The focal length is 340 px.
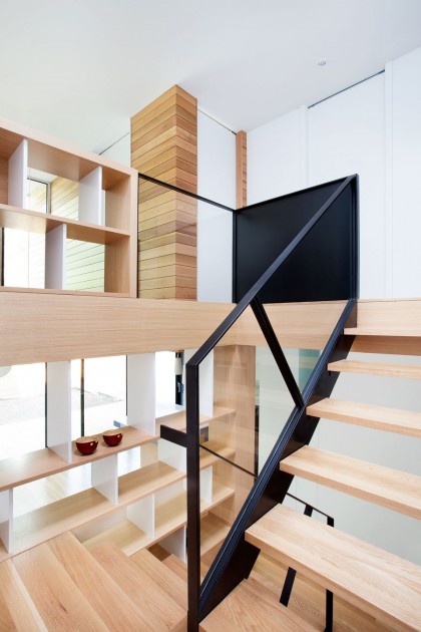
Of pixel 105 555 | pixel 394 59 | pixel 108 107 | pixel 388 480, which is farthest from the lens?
pixel 108 107

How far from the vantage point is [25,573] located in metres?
1.82

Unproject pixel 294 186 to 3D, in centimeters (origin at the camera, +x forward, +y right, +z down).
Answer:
(391, 95, -148)

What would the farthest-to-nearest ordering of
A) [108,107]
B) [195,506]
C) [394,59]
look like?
[108,107], [394,59], [195,506]

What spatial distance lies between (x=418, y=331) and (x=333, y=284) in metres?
1.01

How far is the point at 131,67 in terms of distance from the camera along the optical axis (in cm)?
326

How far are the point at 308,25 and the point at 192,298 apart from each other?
8.16 ft

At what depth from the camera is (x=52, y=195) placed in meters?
5.37

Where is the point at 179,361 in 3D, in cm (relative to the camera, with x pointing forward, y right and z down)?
(334, -30, 44)

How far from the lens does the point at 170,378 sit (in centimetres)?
292

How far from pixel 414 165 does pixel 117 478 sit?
3.62 m

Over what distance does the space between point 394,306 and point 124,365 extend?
3367mm

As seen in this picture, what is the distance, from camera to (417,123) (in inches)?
121

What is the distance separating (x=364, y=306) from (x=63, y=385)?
6.76 ft

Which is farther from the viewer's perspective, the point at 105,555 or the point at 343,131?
the point at 343,131

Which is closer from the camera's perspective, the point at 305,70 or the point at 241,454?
the point at 241,454

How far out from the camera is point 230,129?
426 cm

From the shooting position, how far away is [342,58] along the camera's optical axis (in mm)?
3213

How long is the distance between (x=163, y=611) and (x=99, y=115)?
4.55 meters

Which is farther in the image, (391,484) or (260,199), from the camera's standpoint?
(260,199)

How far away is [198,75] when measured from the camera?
338cm

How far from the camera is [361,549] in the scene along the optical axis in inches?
47.9

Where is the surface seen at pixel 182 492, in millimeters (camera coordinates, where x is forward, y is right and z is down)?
(2500, -201, 1282)
